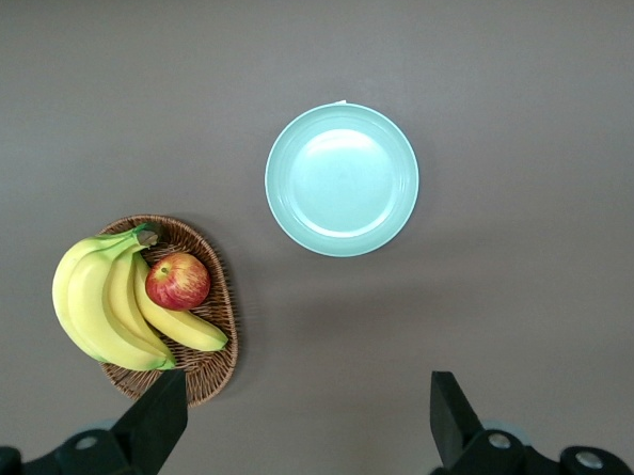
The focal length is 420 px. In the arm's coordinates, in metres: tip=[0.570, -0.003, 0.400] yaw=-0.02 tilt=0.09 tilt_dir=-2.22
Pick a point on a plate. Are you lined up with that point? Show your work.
Plate: pixel (341, 178)
Spot straight below the gripper: (345, 221)
Error right in the image ≈ -0.005 m
Error up in the image ≈ 0.056 m
Image right, in the arm's axes = (cos(yaw), sin(yaw)) = (cos(-0.02), sin(-0.02)) = (1.000, -0.020)
Image up, in the arm's axes = (-sin(yaw), cos(yaw)) = (0.020, 1.000)
Move = error right * image right + error up * image up = -0.005 * (1.000, -0.020) + 0.056 * (0.020, 1.000) = (-0.004, 0.056) m
Goal = tip + move = (0.570, -0.003) + (-0.004, 0.056) = (0.566, 0.053) m
Distance to move = sqrt((-0.004)^2 + 0.056^2) = 0.056 m
Lined up (within 0.02 m)? 0.056 >= 0.02, so no
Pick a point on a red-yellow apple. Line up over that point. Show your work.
Red-yellow apple: pixel (177, 282)
Spot straight below the gripper: (345, 221)
Error right in the image ≈ -0.209 m
Error up in the image ≈ -0.066 m
Image right, in the arm's axes = (cos(yaw), sin(yaw)) = (cos(-0.02), sin(-0.02)) = (1.000, -0.020)
Image up, in the arm's axes = (-sin(yaw), cos(yaw)) = (0.020, 1.000)
Move = error right * image right + error up * image up = -0.209 * (1.000, -0.020) + (-0.066) * (0.020, 1.000) = (-0.210, -0.062) m
Goal = tip + move = (0.570, -0.003) + (-0.210, -0.062) = (0.360, -0.065) m
Distance to move = sqrt((-0.210)^2 + (-0.062)^2) = 0.219 m
Lined up to begin with (within 0.02 m)? 0.219 >= 0.02, so no
